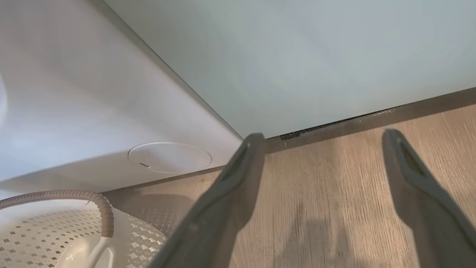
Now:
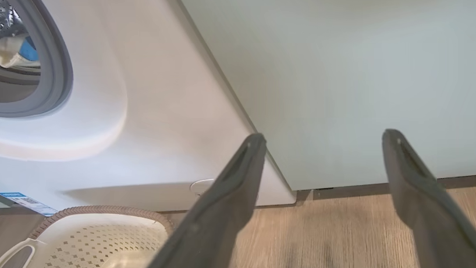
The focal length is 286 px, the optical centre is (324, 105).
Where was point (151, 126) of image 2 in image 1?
[34, 87]
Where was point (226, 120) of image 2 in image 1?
[123, 63]
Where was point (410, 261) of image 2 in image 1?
[390, 199]
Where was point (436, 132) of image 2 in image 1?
[399, 42]
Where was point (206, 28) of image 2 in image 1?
out of view
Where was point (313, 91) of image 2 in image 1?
[222, 1]
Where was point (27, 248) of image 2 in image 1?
out of view
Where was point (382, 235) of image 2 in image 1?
[357, 176]
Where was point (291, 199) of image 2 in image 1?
hidden
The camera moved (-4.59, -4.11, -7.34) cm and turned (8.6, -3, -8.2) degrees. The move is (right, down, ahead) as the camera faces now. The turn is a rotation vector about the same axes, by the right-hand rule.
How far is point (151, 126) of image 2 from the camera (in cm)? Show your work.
Same point in image 1: (34, 87)
Lens distortion: too large to triangulate
Depth by eye ≈ 34.9 cm
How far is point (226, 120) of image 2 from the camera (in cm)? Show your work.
Same point in image 1: (123, 63)
Lens distortion: small
Without the rotation = (123, 63) rotated by (-8.6, 3, 8.2) degrees = (152, 81)
Parallax in x = 152 − 226 = -74 px
Pixels from centre = 152 − 324 = -172 px
Depth = (focal length × move right − pixels from centre × move ahead) / parallax = (286 × (-4.59) − (-172) × (-7.34)) / (-74) = (-1312.74 − 1262.48) / (-74) = -2575.22 / (-74) = 34.8 cm
